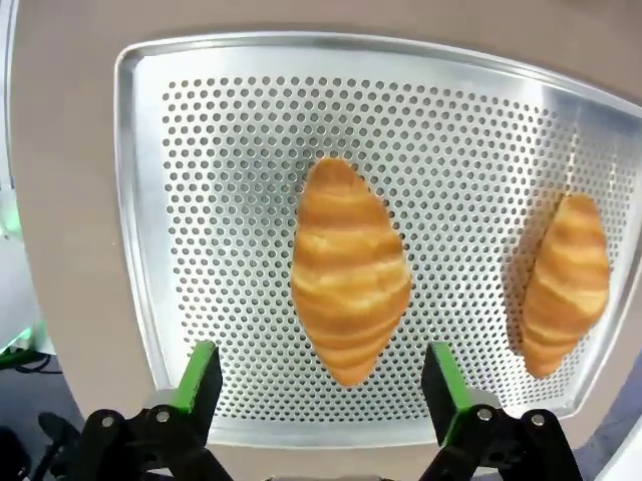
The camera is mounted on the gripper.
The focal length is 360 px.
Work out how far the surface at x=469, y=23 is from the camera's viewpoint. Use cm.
17.8 centimetres
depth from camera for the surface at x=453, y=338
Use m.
0.253 metres
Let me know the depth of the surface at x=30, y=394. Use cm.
142.9 centimetres
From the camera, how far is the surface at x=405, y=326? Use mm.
247 millimetres
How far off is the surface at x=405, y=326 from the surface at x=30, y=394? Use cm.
219.2 centimetres
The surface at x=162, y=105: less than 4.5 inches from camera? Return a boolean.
False
